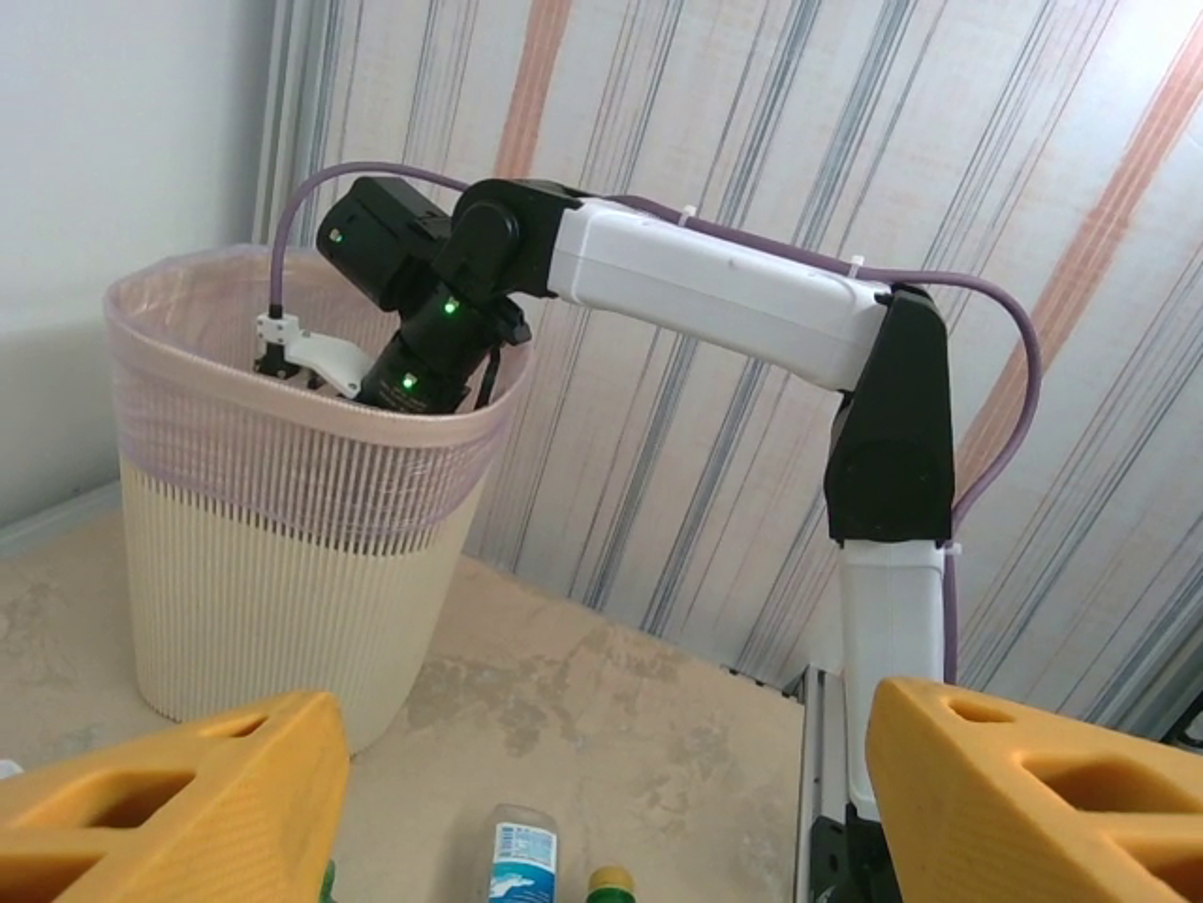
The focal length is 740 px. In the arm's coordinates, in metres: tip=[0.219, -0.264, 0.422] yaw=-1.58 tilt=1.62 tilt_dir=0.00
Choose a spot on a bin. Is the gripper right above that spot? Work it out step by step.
Bin: pixel (282, 565)
Spot straight below the gripper: below the picture
Gap right in the picture ≈ -0.140 m
Gap up in the picture ≈ 0.307 m
Picture right, in the arm's axes = (cos(yaw), sin(yaw)) = (cos(-1.58), sin(-1.58)) = (-0.009, -1.000)
Picture up, in the arm's axes = (-sin(yaw), cos(yaw)) = (1.000, -0.009)
Move = gap right * picture right + gap up * picture up = -0.140 * (-0.009, -1.000) + 0.307 * (1.000, -0.009) = (0.308, 0.137) m
Target = tip + move = (0.219, -0.264) + (0.308, 0.137) = (0.527, -0.127) m
Distance to move = sqrt(0.308^2 + 0.137^2) = 0.337 m
Lined up (within 0.02 m)? 0.337 >= 0.02, so no
